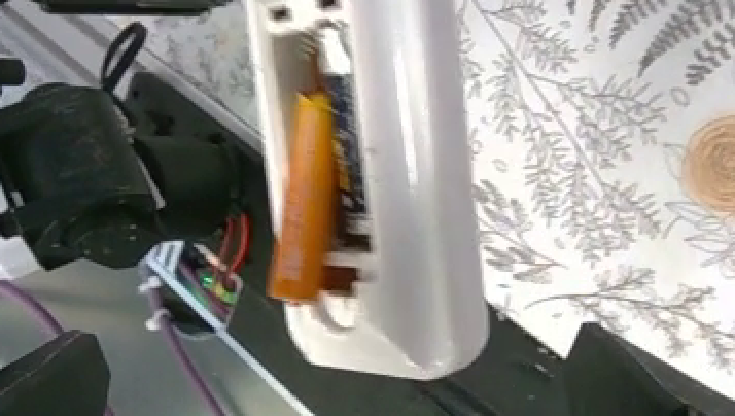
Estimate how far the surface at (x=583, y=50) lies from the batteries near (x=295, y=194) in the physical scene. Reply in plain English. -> The distance from the batteries near (x=295, y=194) to the surface at (x=583, y=50) is 258mm.
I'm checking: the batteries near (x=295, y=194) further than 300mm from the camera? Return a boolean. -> false
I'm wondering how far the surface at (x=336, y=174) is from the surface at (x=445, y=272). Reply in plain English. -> The estimated distance from the surface at (x=336, y=174) to the surface at (x=445, y=272) is 30mm.
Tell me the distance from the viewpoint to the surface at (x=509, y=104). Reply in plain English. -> Looking through the camera, the surface at (x=509, y=104) is about 426mm away.
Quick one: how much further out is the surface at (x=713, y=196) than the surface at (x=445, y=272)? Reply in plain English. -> Depth-wise, the surface at (x=713, y=196) exceeds the surface at (x=445, y=272) by 198mm.
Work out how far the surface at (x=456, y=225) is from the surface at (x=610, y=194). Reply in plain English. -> The segment joining the surface at (x=456, y=225) and the surface at (x=610, y=194) has a length of 241mm.
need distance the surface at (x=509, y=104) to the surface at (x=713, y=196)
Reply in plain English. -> The straight-line distance between the surface at (x=509, y=104) and the surface at (x=713, y=196) is 104mm.
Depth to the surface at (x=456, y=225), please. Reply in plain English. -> From the viewpoint of this photo, the surface at (x=456, y=225) is 173mm away.
